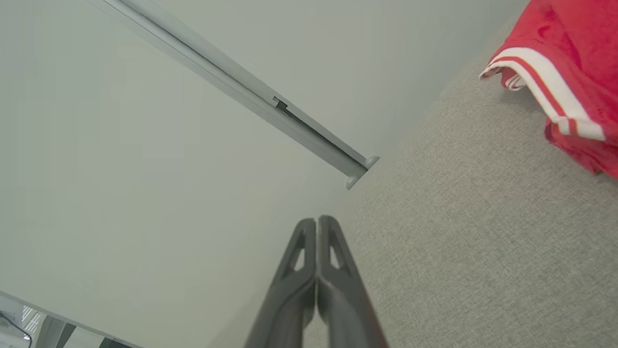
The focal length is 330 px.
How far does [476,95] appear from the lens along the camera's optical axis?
335mm

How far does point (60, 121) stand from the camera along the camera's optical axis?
761mm

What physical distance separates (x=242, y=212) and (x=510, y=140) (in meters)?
0.716

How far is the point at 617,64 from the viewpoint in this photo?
0.527 ft

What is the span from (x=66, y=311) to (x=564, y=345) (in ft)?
4.473

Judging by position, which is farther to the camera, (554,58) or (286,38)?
(286,38)

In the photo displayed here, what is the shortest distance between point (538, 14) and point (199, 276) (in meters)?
0.995

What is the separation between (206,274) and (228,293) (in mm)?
100

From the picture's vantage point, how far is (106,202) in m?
0.863

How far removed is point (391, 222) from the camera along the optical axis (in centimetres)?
31.9

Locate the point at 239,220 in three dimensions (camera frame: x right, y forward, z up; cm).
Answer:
(-19.1, 88.4, -12.6)

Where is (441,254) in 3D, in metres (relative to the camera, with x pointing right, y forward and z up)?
(0.100, 0.243, -0.061)

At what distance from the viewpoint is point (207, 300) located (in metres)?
1.026

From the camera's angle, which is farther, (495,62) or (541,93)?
(495,62)

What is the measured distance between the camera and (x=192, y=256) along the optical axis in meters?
0.944

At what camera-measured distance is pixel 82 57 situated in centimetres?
69.7

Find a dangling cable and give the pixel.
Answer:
(30, 339)

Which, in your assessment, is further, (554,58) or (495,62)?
(495,62)
